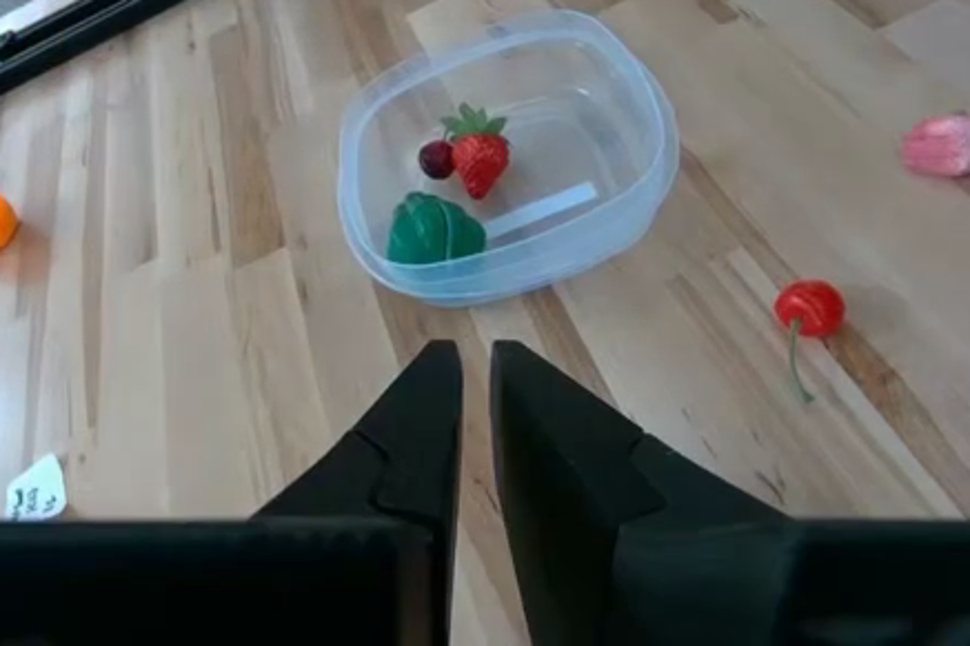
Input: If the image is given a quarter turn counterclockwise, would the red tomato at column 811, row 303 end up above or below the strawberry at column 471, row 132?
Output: above
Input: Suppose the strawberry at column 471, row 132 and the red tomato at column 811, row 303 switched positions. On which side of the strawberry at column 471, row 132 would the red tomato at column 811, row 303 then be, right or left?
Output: left
